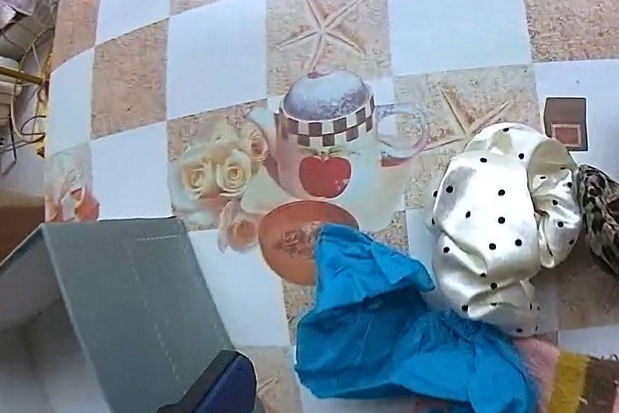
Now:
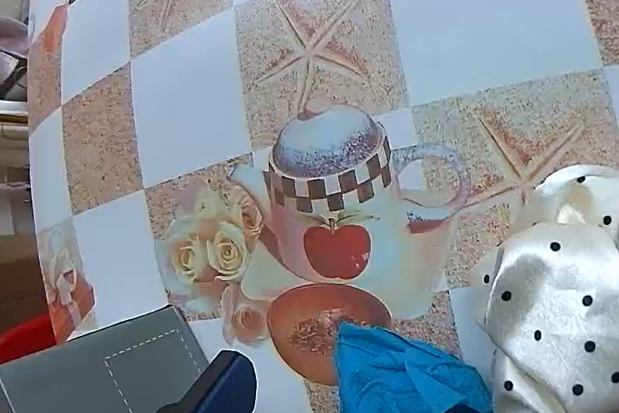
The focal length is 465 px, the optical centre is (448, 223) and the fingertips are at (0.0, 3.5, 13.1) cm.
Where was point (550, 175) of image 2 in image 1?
[485, 129]
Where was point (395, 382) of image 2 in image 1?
[361, 266]
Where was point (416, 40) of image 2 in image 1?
[402, 30]
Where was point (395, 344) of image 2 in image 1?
[364, 239]
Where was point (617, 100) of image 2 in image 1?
[540, 86]
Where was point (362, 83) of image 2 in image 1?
[360, 56]
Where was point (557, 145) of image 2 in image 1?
[493, 113]
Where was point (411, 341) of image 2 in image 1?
[374, 241]
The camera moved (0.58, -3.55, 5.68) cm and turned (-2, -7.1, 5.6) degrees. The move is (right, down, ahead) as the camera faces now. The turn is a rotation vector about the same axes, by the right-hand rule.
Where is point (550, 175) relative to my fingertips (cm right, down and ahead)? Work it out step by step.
Match in image 1: (485, 129)
Lens distortion: small
Without the rotation = (485, 129) rotated by (2, 7.1, -5.6) degrees = (534, 104)
Parallax in y = 104 - 175 = -71 px
Pixels from centre = 104 - 223 = -119 px
Depth = (focal length · move down - pixels from centre · move ahead) / parallax = (465 · (-3.55) - (-119) · 5.68) / (-71) = (-1650.75 - (-675.92)) / (-71) = -974.83 / (-71) = 13.7 cm
Right of the camera = (x - centre x) · depth / focal length = (550 - 448) · 13.7 / 465 = 3.0 cm
Down from the camera = (y - centre y) · depth / focal length = (175 - 223) · 13.7 / 465 = -1.4 cm
Offset = (right, down, depth) - fingertips = (3.0, -1.4, 13.7) - (0.0, 3.5, 13.1) = (3.0, -4.9, 0.6) cm
Between the fingers? no
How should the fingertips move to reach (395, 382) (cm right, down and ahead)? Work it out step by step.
Match in image 1: (361, 266)
Lens distortion: small
Without the rotation = (361, 266) rotated by (2, 7.1, -5.6) degrees = (423, 255)
Parallax in y = 255 - 382 = -127 px
Pixels from centre = 255 - 223 = 32 px
Depth = (focal length · move down - pixels from centre · move ahead) / parallax = (465 · (-3.55) - 32 · 5.68) / (-127) = (-1650.75 - 181.76) / (-127) = -1832.51 / (-127) = 14.4 cm
Right of the camera ≈ -1.7 cm
Down from the camera ≈ 5.2 cm
Offset = (right, down, depth) - fingertips = (-1.7, 5.2, 14.4) - (0.0, 3.5, 13.1) = (-1.7, 1.7, 1.3) cm
Between the fingers? no
